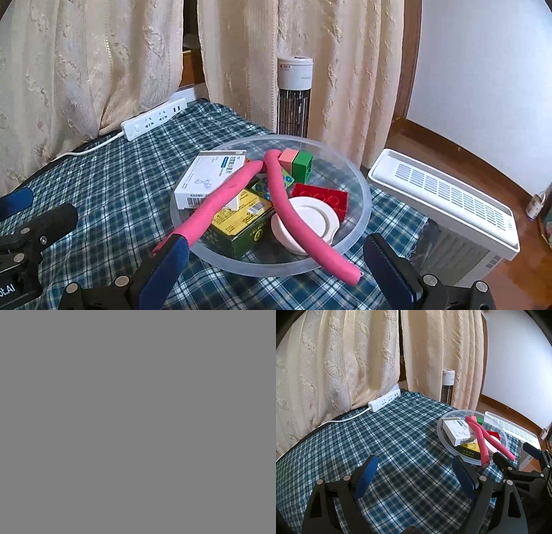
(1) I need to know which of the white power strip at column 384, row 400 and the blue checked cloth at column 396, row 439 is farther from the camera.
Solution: white power strip
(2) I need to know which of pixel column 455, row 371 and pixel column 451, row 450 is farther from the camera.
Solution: pixel column 455, row 371
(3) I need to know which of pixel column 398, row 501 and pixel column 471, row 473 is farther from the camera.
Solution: pixel column 398, row 501
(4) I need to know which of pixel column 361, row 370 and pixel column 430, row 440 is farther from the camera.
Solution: pixel column 361, row 370
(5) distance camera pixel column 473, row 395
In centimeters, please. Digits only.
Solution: 123.8
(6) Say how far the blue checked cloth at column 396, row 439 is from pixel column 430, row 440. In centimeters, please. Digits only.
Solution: 9.2
